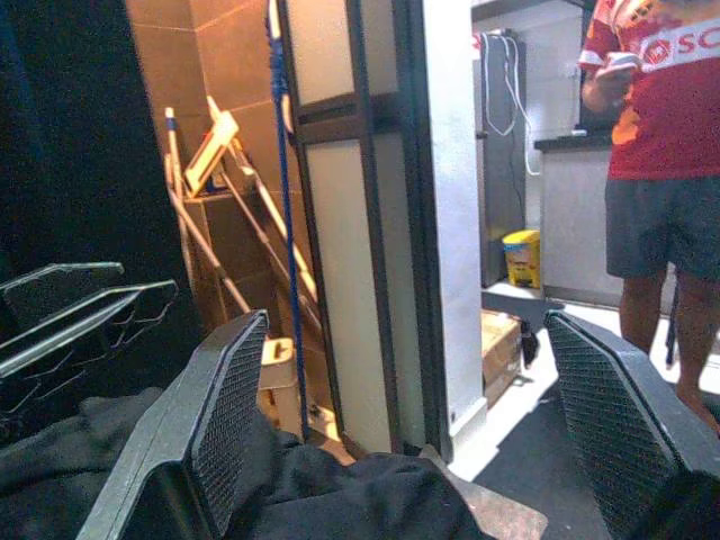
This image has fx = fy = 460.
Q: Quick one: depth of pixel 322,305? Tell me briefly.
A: Along the camera's viewing axis, pixel 322,305 is 125 cm out.
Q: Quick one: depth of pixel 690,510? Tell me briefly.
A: Along the camera's viewing axis, pixel 690,510 is 7 cm out.
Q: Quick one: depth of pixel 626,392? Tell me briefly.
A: Along the camera's viewing axis, pixel 626,392 is 8 cm out.
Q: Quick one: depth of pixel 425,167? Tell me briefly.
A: Along the camera's viewing axis, pixel 425,167 is 105 cm out.
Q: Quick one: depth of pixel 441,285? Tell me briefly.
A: Along the camera's viewing axis, pixel 441,285 is 111 cm out.
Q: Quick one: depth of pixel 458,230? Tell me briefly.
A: Along the camera's viewing axis, pixel 458,230 is 115 cm out.
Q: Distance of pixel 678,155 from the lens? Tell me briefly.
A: In camera coordinates, pixel 678,155 has a depth of 112 cm.
